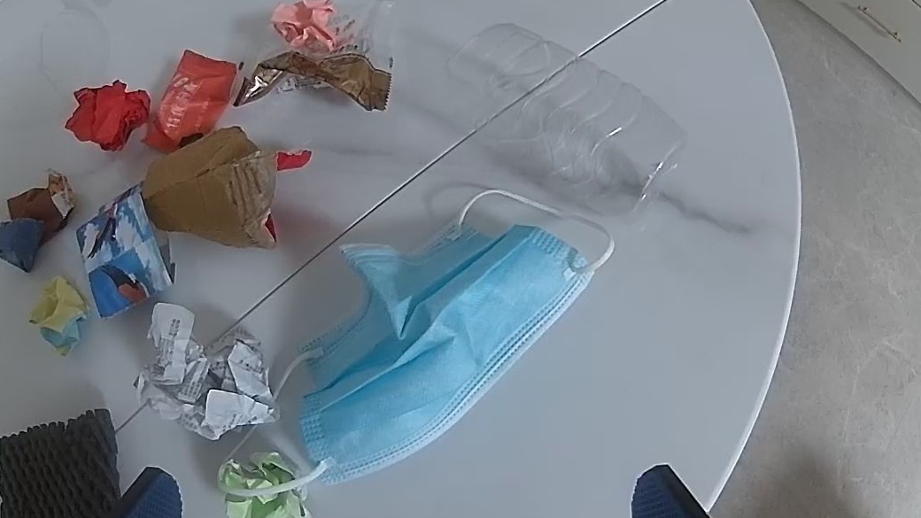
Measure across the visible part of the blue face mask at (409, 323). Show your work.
True size ≈ 13.3 cm
Edges: (297, 437), (499, 234)
Size in the image = √((499 - 297)² + (437 - 234)²) = 286 px
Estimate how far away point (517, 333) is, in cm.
24.9
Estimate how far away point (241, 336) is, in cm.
28.3
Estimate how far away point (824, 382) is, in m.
0.905
